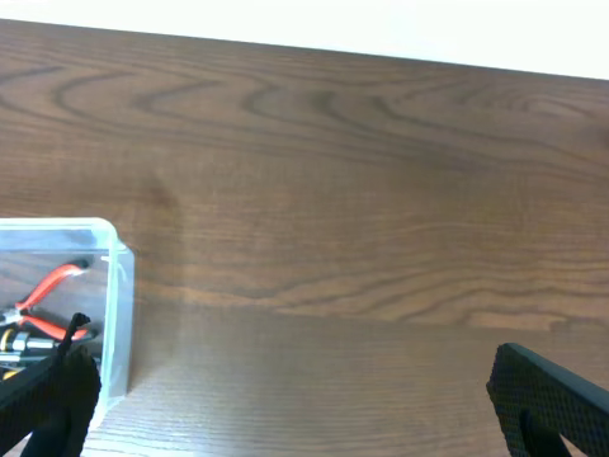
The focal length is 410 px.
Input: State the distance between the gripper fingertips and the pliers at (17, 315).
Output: 0.449 m
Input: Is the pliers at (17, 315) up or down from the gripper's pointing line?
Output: down
